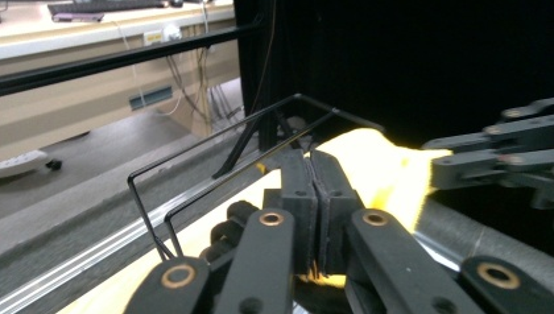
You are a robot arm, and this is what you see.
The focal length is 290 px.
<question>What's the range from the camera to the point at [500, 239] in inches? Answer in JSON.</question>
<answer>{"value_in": 46.0}</answer>
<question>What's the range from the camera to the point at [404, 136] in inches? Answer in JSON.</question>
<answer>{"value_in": 47.0}</answer>
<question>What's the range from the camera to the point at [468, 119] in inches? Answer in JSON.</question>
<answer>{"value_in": 38.8}</answer>
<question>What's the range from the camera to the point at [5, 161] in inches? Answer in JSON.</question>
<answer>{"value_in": 53.9}</answer>
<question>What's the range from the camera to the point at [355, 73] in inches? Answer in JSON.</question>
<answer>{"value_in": 49.2}</answer>
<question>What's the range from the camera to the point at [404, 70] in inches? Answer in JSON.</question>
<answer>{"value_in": 42.7}</answer>
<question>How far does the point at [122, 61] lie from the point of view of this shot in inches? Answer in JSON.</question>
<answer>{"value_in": 34.6}</answer>
